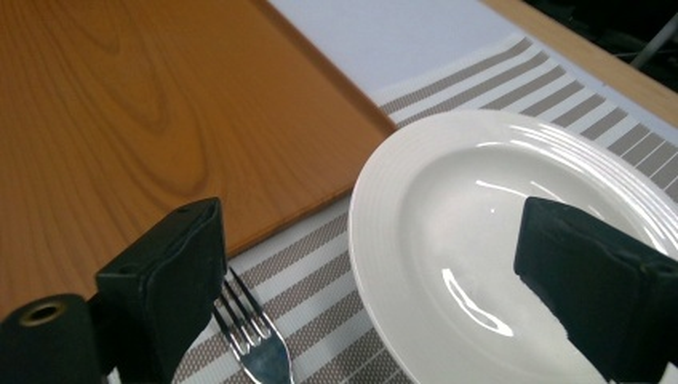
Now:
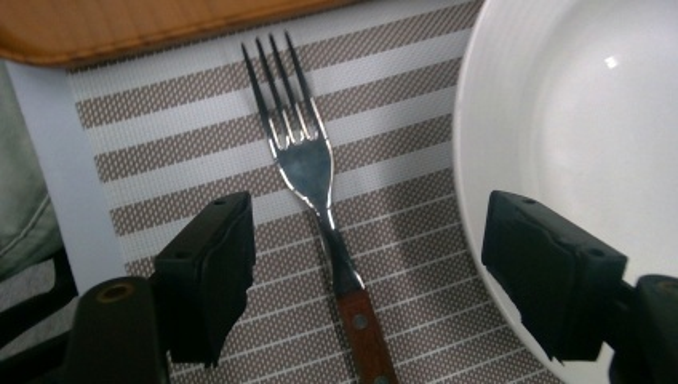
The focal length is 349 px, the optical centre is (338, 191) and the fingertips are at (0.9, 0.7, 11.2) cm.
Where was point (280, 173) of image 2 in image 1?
[248, 375]
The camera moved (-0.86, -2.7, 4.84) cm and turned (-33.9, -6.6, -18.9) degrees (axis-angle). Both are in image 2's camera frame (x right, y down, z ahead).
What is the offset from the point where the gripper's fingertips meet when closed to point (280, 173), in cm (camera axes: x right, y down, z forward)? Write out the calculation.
In image 1: (248, 375)
Lens distortion: small
With the camera's turn undone = (248, 375) rotated by (33.9, 6.6, 18.9) degrees = (280, 128)
Disparity in y = 128 − 173 = -45 px
Pixels from centre = 128 − 191 = -63 px
Depth = (focal length × move down − pixels from centre × move ahead) ÷ disparity = (349 × (-2.7) − (-63) × 4.84) ÷ (-45) = (-942.3 − (-304.92)) ÷ (-45) = -637.38 ÷ (-45) = 14.2 cm
Right of the camera = (x − centre x) × depth ÷ focal length = (280 − 338) × 14.2 ÷ 349 = -2.4 cm
Down from the camera = (y − centre y) × depth ÷ focal length = (173 − 191) × 14.2 ÷ 349 = -0.7 cm
From the fingertips = (right, down, depth) − fingertips = (-2.4, -0.7, 14.2) − (0.9, 0.7, 11.2) = (-3.3, -1.4, 3.0) cm
If I closed now, would that point be between the fingertips? no
